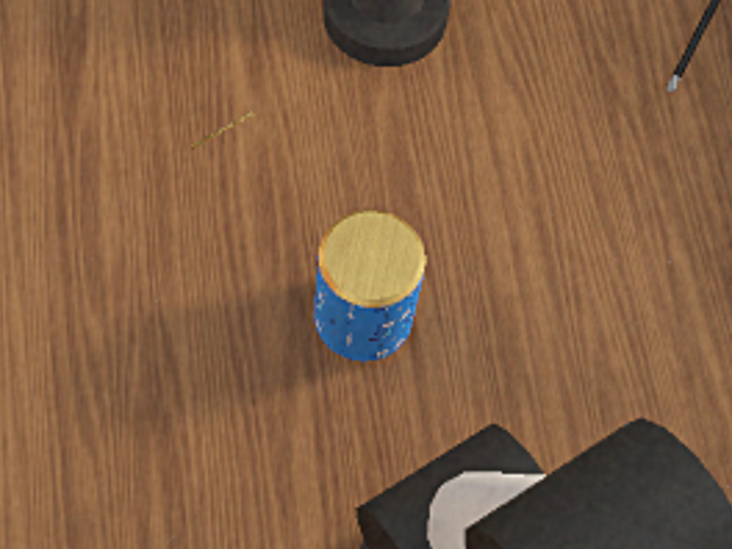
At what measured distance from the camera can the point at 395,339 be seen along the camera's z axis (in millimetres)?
1036

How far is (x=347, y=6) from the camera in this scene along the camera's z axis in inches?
45.33

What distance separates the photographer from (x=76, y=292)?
1070 millimetres

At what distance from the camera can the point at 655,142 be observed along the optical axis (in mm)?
1155

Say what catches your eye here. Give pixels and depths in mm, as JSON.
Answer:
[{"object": "can", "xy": [367, 284], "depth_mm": 967}]

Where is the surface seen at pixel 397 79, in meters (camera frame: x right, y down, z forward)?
(0.027, -0.162, 1.166)

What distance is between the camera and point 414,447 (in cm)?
103.6

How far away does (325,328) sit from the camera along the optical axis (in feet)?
3.395

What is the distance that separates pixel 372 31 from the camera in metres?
1.143

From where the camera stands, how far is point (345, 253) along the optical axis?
975 millimetres
